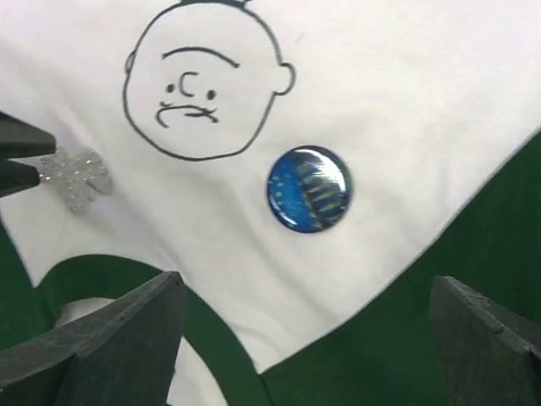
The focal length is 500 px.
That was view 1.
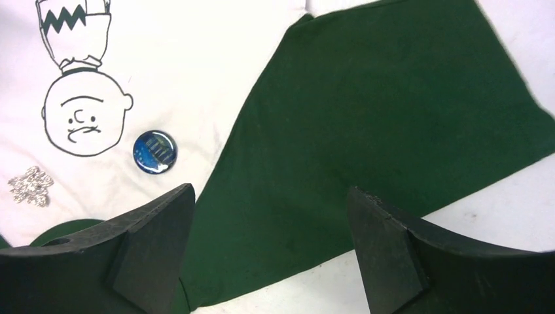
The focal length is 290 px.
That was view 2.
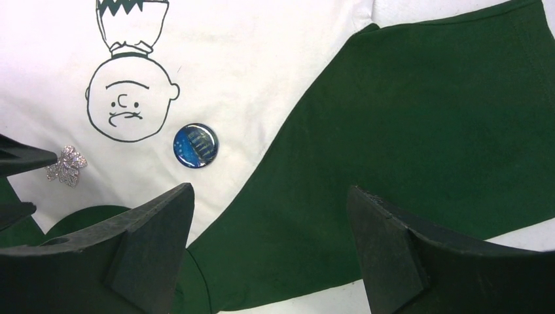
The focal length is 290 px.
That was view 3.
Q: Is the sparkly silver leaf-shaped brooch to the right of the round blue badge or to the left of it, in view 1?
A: left
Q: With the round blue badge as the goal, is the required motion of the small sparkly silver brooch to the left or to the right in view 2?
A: right
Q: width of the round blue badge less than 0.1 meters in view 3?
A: yes
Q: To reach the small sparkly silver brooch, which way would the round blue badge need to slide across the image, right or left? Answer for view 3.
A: left
